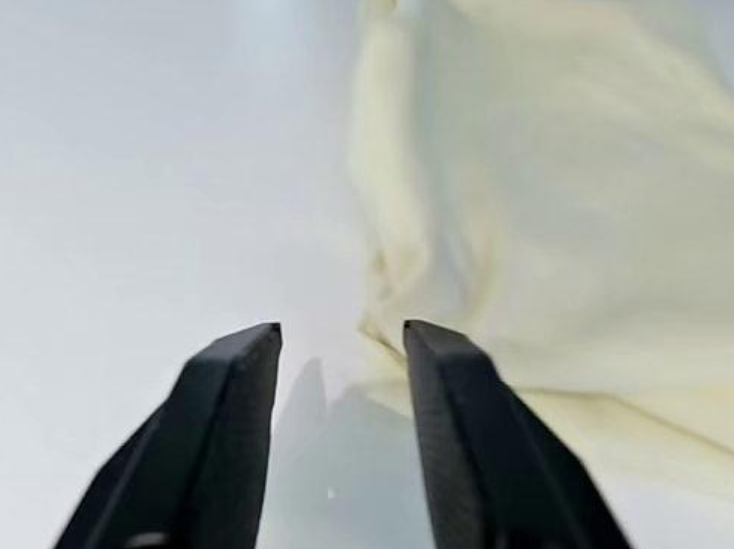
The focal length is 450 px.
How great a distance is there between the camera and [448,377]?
0.067 m

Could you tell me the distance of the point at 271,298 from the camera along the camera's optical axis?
0.150 metres

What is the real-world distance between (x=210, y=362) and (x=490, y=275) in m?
0.097

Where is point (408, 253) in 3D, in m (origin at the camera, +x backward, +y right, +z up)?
(-0.146, 0.013, 0.007)

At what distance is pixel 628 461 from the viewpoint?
0.114 m

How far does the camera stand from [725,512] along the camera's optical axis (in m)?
0.110

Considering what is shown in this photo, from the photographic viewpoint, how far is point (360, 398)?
0.408 feet

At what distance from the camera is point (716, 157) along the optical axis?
21.0 centimetres

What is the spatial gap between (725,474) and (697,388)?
24mm

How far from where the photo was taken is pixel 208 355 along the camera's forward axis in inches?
2.95

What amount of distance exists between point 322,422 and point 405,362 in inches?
1.16

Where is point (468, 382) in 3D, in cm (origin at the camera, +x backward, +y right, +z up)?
(-6.7, 1.5, -1.6)

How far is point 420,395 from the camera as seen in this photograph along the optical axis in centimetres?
8.2

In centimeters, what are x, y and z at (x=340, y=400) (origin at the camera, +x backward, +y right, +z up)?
(-12.4, -0.7, -3.5)

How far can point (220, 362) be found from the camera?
7.2cm
